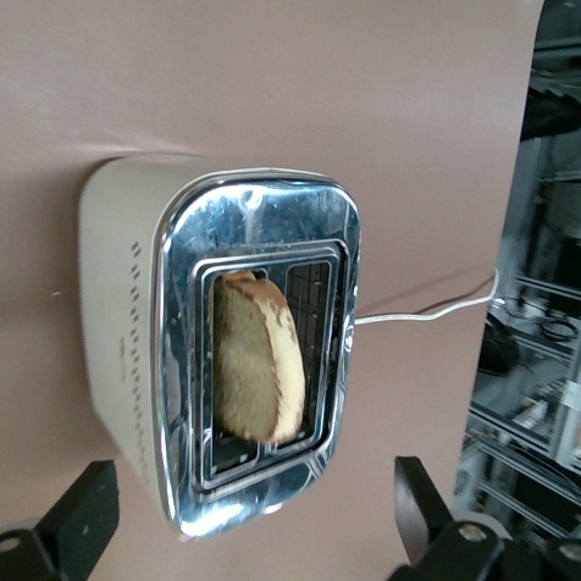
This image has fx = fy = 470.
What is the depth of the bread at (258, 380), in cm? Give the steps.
Real size ≈ 10.0 cm
Opposite edges: (258, 442), (260, 277)
Apparent size = sqrt((260 - 258)^2 + (442 - 277)^2) = 165 px
Distance = focal length * real size / apparent size = 470 * 10.0 / 165 = 28.5 cm
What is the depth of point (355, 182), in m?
0.561
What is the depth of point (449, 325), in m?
0.774
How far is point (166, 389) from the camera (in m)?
0.272
